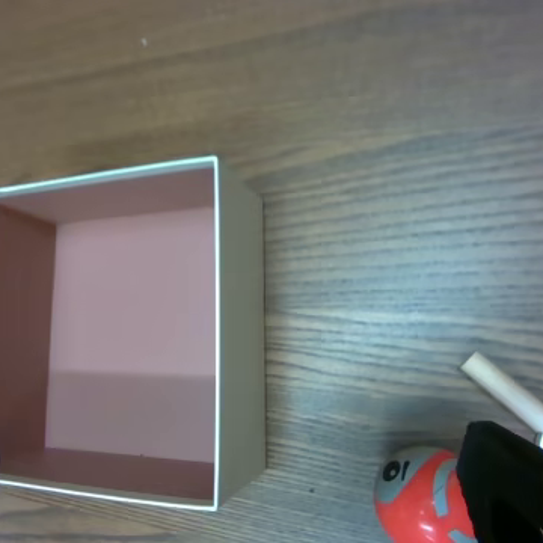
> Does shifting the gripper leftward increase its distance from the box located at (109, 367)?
no
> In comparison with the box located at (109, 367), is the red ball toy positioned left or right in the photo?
right
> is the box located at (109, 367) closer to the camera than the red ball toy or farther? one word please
farther
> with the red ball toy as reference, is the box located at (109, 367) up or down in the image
up
